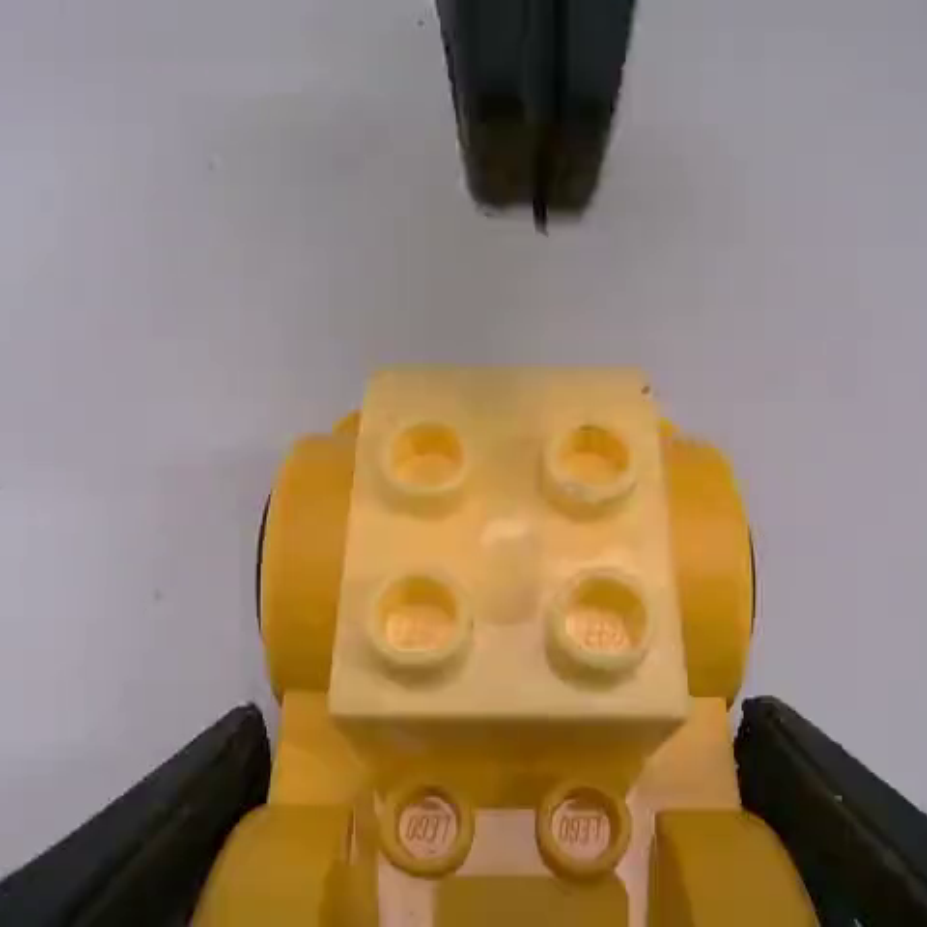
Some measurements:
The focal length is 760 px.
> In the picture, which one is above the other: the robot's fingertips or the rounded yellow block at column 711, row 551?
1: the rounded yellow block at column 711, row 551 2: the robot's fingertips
1
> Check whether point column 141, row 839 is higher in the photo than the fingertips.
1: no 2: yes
1
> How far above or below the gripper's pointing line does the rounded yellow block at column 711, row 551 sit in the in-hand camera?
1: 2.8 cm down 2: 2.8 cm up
2
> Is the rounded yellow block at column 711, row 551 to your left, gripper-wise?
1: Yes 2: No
2
